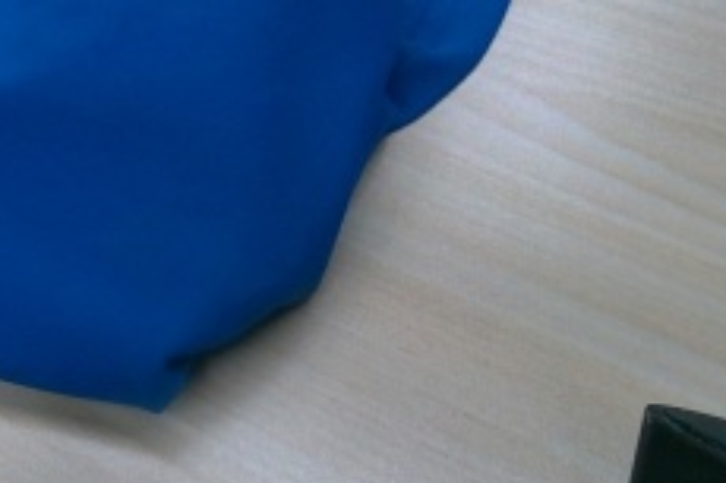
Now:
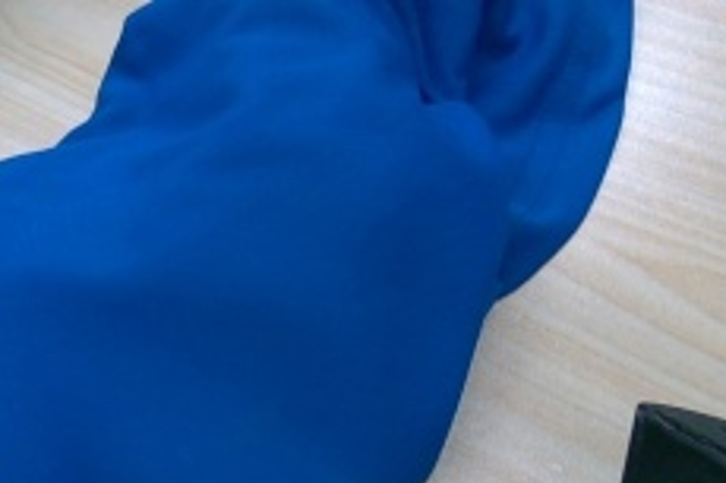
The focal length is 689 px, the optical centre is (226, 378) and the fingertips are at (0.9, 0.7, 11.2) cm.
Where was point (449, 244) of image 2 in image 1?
[335, 47]
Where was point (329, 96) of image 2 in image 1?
out of view
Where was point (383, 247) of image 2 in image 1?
[267, 47]
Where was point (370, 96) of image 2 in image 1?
out of view
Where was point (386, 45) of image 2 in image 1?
out of view
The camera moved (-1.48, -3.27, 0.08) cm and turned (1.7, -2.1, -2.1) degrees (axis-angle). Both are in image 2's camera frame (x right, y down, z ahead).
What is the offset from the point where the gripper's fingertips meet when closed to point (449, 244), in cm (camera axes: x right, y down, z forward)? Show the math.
Match in image 1: (335, 47)
Lens distortion: small
Without the rotation = (335, 47) rotated by (-1.7, 2.1, 2.1) degrees = (371, 74)
Disparity in y = 74 - 244 = -170 px
Pixels from centre = 74 - 378 = -304 px
Depth = (focal length × move down - pixels from centre × move ahead) / disparity = (689 × (-3.27) - (-304) × 0.08) / (-170) = (-2253.03 - (-24.32)) / (-170) = -2228.71 / (-170) = 13.1 cm
Right of the camera = (x - centre x) × depth / focal length = (449 - 226) × 13.1 / 689 = 4.2 cm
Down from the camera = (y - centre y) × depth / focal length = (244 - 378) × 13.1 / 689 = -2.5 cm
Offset = (right, down, depth) - fingertips = (4.2, -2.5, 13.1) - (0.9, 0.7, 11.2) = (3.3, -3.2, 1.9) cm
Between the fingers? no
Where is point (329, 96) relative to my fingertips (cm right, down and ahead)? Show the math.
Match in image 1: out of view, so can't triangulate
Depth ≈ 13.3 cm
Right of the camera = (x - centre x) × depth / focal length = (329 - 226) × 13.3 / 689 = 2.0 cm
Down from the camera = (y - centre y) × depth / focal length = (96 - 378) × 13.3 / 689 = -5.4 cm
Offset = (right, down, depth) - fingertips = (2.0, -5.4, 13.3) - (0.9, 0.7, 11.2) = (1.1, -6.1, 2.1) cm
Between the fingers? no
